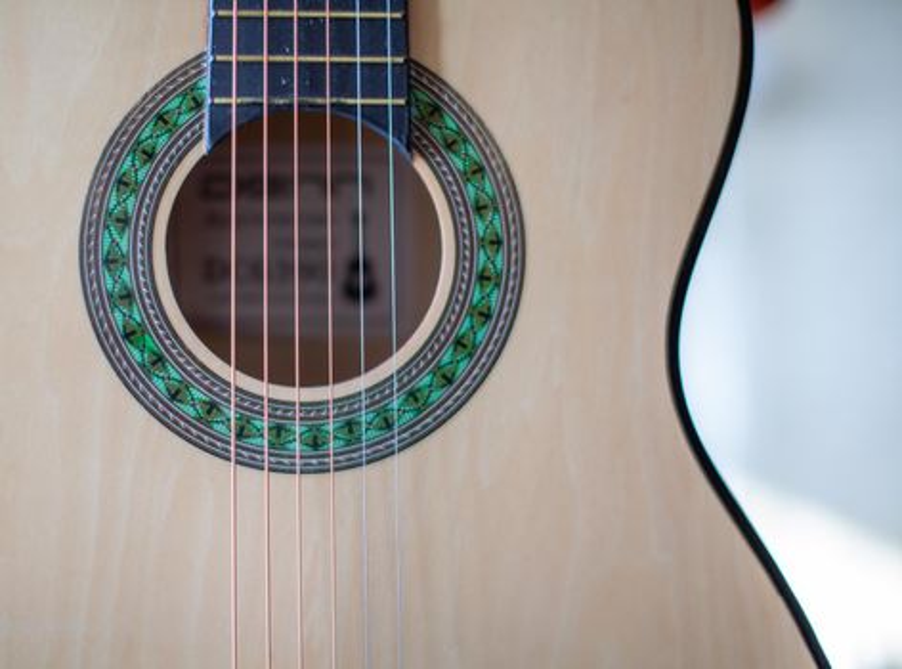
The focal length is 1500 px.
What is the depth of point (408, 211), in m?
0.502
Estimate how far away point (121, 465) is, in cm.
44.2
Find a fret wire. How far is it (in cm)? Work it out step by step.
Position in the image: (314, 102)
Opposite edges: (213, 100), (406, 102)
Size in the image = √((406 - 213)² + (102 - 100)²) = 193 px
Physical size ≈ 5.7 cm
Depth = focal length × physical size / size in the image = 1500 × 5.7 / 193 = 44.3 cm
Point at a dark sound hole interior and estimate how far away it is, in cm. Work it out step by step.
Position in the image: (348, 258)
Opposite edges: (167, 241), (438, 260)
Size in the image = √((438 - 167)² + (260 - 241)²) = 272 px
Physical size ≈ 9.2 cm
Depth = focal length × physical size / size in the image = 1500 × 9.2 / 272 = 50.7 cm
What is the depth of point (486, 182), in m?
0.449
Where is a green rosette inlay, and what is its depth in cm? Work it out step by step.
Position in the image: (308, 429)
Opposite edges: (106, 283), (495, 299)
Size in the image = √((495 - 106)² + (299 - 283)²) = 389 px
Physical size ≈ 11.6 cm
Depth = focal length × physical size / size in the image = 1500 × 11.6 / 389 = 44.7 cm
